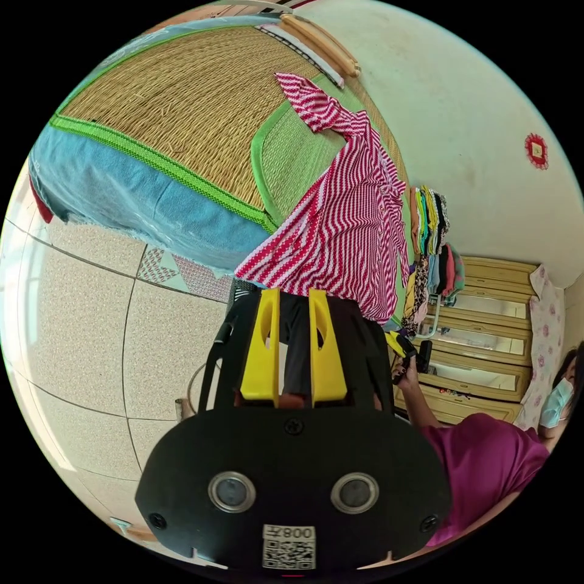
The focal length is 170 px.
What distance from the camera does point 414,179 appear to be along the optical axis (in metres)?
0.94

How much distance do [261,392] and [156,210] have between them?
0.718ft

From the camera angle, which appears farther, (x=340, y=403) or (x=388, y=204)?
(x=388, y=204)

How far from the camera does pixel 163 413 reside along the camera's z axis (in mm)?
567

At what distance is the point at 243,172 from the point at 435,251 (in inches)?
57.99

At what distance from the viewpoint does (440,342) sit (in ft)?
5.14

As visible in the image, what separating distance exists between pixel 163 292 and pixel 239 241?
59.3 centimetres

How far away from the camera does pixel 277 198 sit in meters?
0.20

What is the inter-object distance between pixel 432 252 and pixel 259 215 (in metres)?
1.45

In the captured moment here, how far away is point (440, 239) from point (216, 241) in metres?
1.37

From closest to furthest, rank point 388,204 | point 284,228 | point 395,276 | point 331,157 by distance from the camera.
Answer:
point 284,228 → point 331,157 → point 388,204 → point 395,276

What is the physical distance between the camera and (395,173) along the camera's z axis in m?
0.56

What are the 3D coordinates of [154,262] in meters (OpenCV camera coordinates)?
(-0.565, -0.140, 0.535)

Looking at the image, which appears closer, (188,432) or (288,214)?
(188,432)

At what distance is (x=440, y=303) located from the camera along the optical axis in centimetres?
161.5

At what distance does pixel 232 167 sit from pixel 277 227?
9.5 centimetres

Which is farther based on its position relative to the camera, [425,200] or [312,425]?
[425,200]

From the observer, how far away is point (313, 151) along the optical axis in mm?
242

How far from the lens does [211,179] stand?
0.14 m

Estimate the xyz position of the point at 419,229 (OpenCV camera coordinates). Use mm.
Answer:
(854, -465, 929)

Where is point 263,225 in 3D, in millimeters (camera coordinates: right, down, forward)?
(-39, -88, 196)

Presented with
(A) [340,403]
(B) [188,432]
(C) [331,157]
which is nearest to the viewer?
(B) [188,432]

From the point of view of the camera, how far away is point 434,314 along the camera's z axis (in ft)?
5.38
